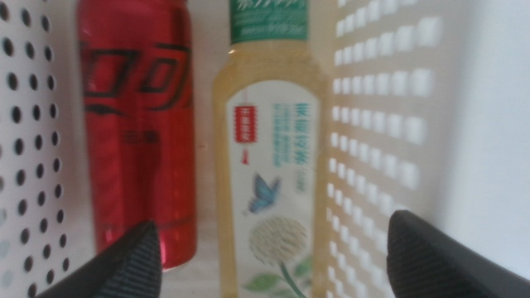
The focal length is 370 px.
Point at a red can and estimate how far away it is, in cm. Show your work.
Position in the image: (137, 124)
Endpoints: (87, 137), (194, 131)
Apparent span = √((194 − 87)² + (137 − 131)²) = 107 px
Actual span ≈ 5.1 cm
Distance from the camera = focal length × actual span ÷ apparent span = 370 × 5.1 ÷ 107 = 17.6 cm
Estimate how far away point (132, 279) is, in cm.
9.7
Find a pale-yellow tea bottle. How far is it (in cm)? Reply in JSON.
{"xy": [269, 166], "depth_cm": 19.2}
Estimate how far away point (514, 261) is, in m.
0.265
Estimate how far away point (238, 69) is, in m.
0.192
